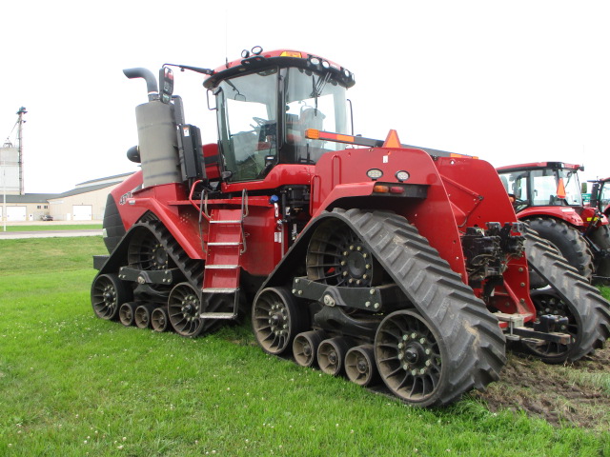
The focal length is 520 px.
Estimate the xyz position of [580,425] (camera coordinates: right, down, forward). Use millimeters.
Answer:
(1887, 1346, 3551)

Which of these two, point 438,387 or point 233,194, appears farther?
point 233,194

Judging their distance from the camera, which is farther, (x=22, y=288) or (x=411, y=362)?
(x=22, y=288)

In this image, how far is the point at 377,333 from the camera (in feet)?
14.0

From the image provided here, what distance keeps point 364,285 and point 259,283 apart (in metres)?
2.21

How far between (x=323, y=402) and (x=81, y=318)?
17.3 feet

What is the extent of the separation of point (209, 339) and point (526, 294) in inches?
143

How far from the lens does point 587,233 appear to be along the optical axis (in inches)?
388

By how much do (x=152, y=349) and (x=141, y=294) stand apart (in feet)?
5.90

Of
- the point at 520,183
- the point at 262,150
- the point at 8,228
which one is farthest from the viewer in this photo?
the point at 8,228

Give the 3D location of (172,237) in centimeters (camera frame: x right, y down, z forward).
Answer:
(-180, 12, 701)

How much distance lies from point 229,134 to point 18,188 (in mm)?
67982

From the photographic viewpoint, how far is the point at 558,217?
9.26 m

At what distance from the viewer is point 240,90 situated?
650 cm

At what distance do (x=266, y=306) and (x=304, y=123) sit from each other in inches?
86.8

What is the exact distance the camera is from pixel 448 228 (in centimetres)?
442

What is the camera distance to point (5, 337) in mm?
6633

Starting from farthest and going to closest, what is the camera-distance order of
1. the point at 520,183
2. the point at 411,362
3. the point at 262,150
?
1. the point at 520,183
2. the point at 262,150
3. the point at 411,362

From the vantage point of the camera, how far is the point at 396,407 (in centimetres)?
389

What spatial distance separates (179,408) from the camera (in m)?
4.08

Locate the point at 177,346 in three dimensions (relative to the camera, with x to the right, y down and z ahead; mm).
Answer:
(-1489, 1377, 6074)

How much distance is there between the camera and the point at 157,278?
698 cm

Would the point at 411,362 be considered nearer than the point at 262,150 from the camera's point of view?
Yes
